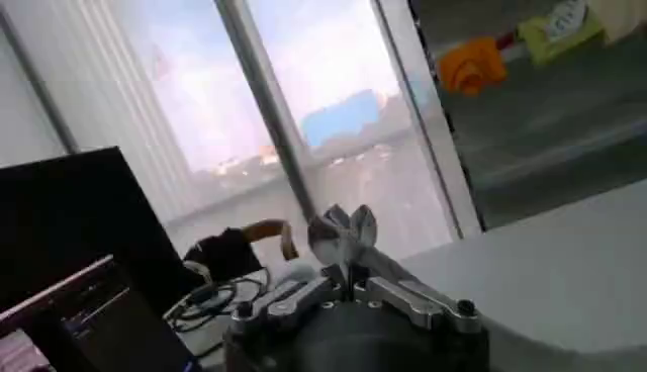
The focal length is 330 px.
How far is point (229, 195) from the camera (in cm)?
192.6
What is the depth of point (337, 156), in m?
1.769
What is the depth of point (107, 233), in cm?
55.8
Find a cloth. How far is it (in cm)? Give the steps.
Location: (470, 66)
Endpoints: (460, 45), (482, 88)
Span in pixels = √((482 - 460)² + (88 - 45)²) = 48 px
True span ≈ 14.9 cm
Distance = focal length × true span / span in pixels = 330 × 14.9 / 48 = 102.4 cm
